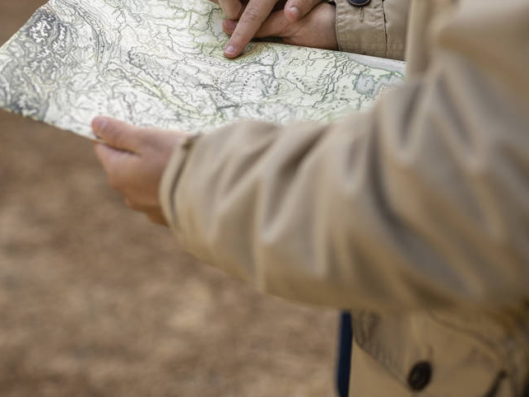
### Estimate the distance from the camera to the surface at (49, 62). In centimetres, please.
102.0

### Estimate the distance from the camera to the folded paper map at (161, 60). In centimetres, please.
109.5

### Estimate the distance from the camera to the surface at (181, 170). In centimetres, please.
86.9

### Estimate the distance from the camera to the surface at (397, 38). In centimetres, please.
113.0

